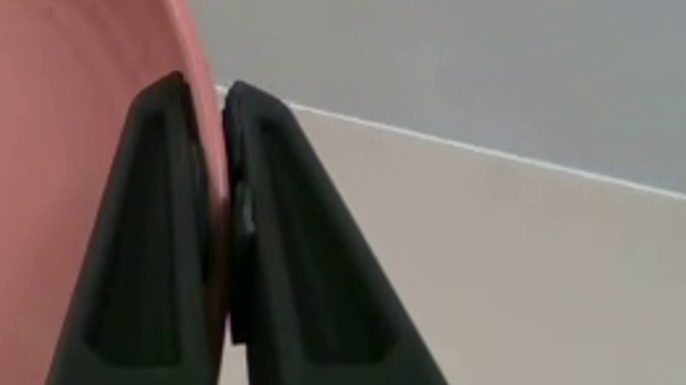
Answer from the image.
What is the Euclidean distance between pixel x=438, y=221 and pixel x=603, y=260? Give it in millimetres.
~119 millimetres

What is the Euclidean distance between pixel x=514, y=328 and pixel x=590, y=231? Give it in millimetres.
~142 millimetres

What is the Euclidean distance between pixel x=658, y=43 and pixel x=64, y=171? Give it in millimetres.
~671 millimetres

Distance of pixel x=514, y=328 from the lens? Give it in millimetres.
~615 millimetres

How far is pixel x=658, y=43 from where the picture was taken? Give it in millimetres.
~735 millimetres

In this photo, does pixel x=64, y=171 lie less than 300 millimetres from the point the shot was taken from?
yes

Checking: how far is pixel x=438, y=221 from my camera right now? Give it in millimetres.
~710 millimetres

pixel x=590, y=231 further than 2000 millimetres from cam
no

